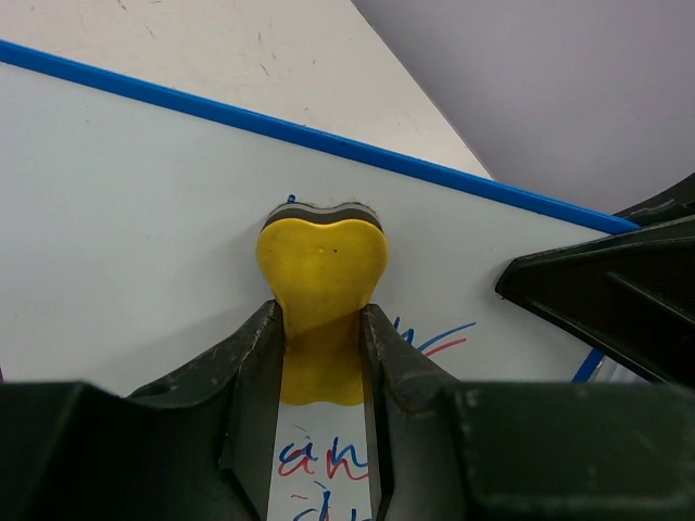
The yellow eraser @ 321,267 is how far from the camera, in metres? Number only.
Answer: 0.129
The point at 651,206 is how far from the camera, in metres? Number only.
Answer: 0.155
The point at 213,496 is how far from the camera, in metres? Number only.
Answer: 0.071
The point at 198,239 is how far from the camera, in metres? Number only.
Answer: 0.142
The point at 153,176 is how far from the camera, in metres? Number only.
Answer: 0.131
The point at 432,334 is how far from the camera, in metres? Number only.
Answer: 0.163
